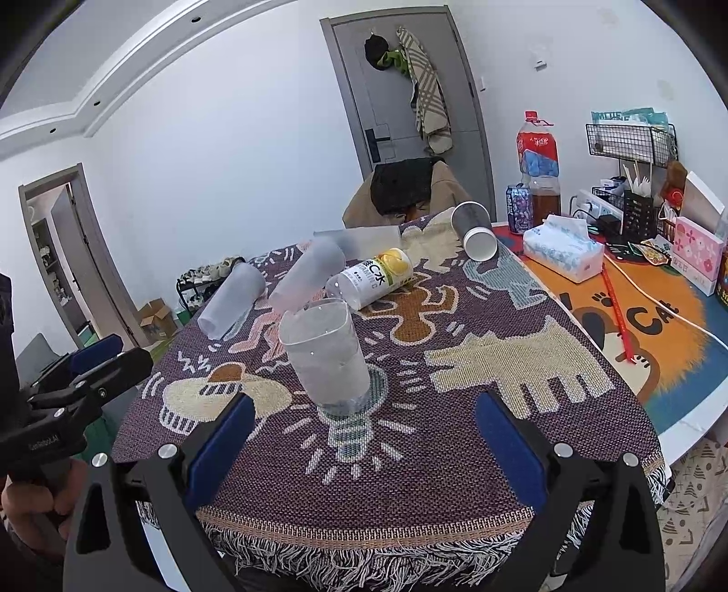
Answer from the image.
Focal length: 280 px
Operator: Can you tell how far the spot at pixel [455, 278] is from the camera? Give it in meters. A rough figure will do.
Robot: 0.45 meters
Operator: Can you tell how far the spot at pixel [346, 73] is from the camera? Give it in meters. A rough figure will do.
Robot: 1.31 meters
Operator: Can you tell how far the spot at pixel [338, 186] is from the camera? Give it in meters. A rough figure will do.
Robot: 1.76 meters
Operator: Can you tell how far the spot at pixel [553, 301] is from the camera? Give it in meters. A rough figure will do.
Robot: 0.31 meters
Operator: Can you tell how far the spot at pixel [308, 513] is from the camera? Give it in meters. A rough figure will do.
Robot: 0.18 meters
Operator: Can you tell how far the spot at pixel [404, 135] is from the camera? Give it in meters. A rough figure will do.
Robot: 1.56 meters
